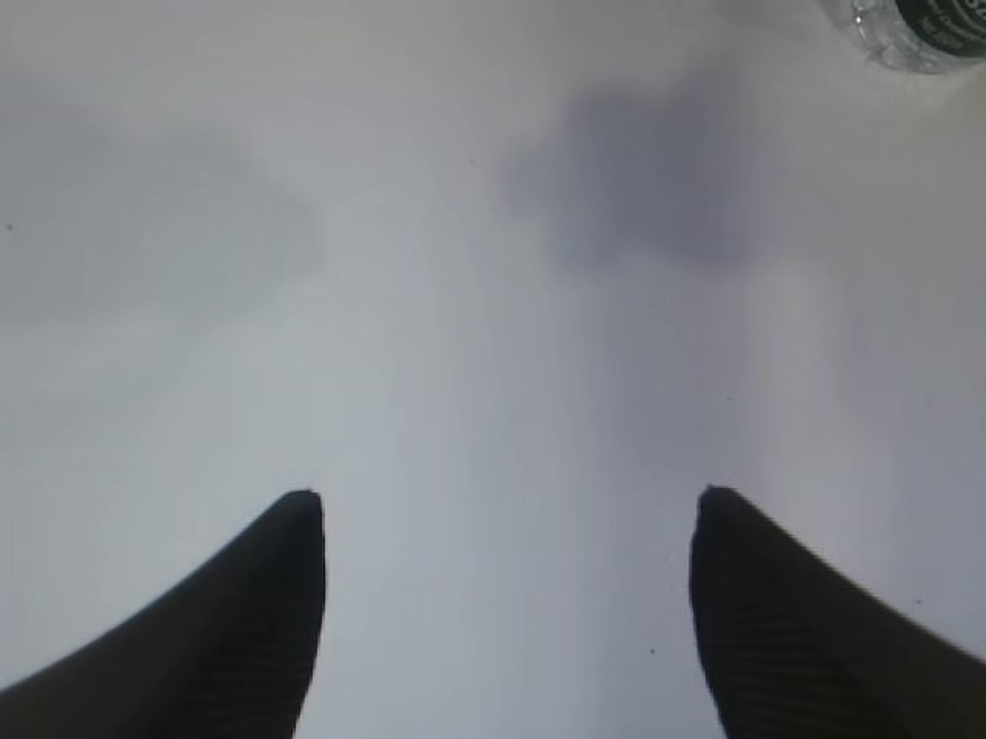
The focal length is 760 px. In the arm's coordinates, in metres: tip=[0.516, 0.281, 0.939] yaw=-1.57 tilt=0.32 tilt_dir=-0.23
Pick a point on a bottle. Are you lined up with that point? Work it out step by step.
Bottle: at (926, 37)
Spot straight below the gripper: (468, 407)
Offset right in the picture ≈ 0.152 m
Offset up in the picture ≈ 0.129 m
Picture right, in the arm's axes = (cos(yaw), sin(yaw)) = (cos(-1.57), sin(-1.57)) = (0.001, -1.000)
Picture up, in the arm's axes = (-sin(yaw), cos(yaw)) = (1.000, 0.001)
Move = offset right * picture right + offset up * picture up = 0.152 * (0.001, -1.000) + 0.129 * (1.000, 0.001) = (0.129, -0.152) m
Goal = tip + move = (0.516, 0.281) + (0.129, -0.152) = (0.645, 0.129) m
Length of the move = sqrt(0.129^2 + (-0.152)^2) = 0.199 m
Lined up (within 0.02 m)? 0.199 >= 0.02, so no
